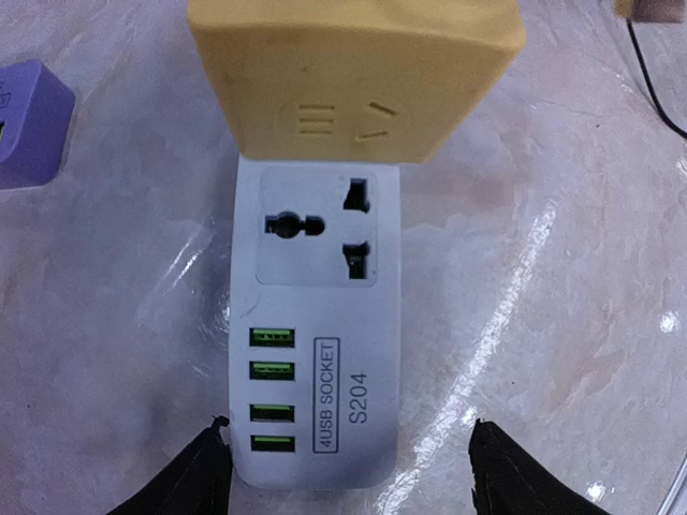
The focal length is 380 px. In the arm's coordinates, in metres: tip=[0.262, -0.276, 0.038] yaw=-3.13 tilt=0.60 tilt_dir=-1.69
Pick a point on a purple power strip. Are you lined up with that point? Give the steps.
Purple power strip: at (37, 104)
Where the gripper would land if lowered straight down: (347, 439)
Gap right in the picture ≈ -0.122 m
Gap up in the picture ≈ 0.115 m
Picture right, in the arm's axes = (cos(yaw), sin(yaw)) = (cos(-3.13), sin(-3.13)) = (-1.000, -0.012)
Picture up, in the arm's axes = (-sin(yaw), cos(yaw)) = (0.012, -1.000)
Move = gap right × picture right + gap up × picture up = -0.122 × (-1.000, -0.012) + 0.115 × (0.012, -1.000) = (0.123, -0.114) m
Target = tip + move = (0.262, -0.276) + (0.123, -0.114) = (0.385, -0.390) m
Length of the move = √(0.123² + (-0.114)²) = 0.168 m
Lined up (within 0.02 m)? 0.168 ≥ 0.02, so no
